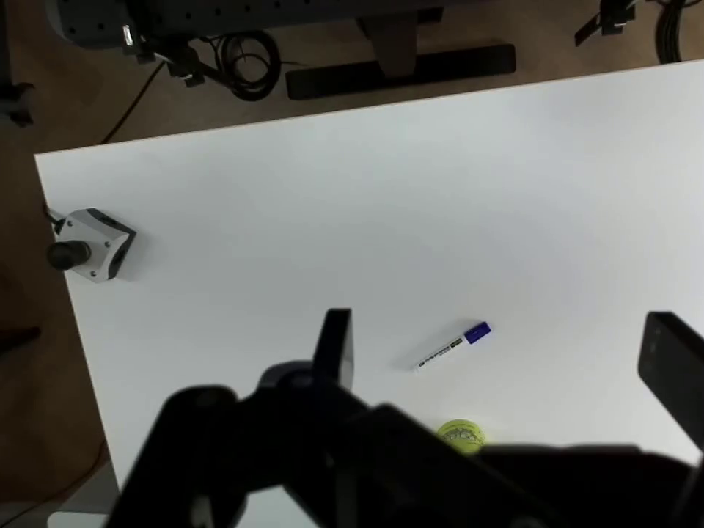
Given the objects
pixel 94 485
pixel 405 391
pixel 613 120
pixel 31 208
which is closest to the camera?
pixel 613 120

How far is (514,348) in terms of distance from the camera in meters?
0.791

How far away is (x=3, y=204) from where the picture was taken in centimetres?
172.2

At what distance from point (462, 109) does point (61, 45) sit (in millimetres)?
1377

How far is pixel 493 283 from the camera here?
776 mm

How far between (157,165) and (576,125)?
597 millimetres

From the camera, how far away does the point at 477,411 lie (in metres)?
0.815

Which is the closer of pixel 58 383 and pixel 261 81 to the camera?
pixel 261 81

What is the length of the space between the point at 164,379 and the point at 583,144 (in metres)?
0.719

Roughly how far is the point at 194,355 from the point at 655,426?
0.717 meters

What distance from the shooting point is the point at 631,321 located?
762 mm

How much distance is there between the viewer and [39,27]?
5.302 feet

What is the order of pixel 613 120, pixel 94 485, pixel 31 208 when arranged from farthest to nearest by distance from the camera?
pixel 31 208, pixel 94 485, pixel 613 120

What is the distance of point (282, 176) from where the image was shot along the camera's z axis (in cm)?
78.5

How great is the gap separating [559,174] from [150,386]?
69.8 cm

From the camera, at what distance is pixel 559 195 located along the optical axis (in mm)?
741

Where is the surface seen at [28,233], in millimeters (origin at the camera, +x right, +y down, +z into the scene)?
(-973, -92, 1727)

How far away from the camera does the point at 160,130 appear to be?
1.624 m

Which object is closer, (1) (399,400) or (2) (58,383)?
(1) (399,400)

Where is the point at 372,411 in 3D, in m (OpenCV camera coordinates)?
(0.004, 0.027, 0.098)

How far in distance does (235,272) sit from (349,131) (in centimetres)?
26.9

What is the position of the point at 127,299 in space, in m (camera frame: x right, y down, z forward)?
(-0.339, 0.054, 0.850)

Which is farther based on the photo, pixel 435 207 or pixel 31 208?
pixel 31 208
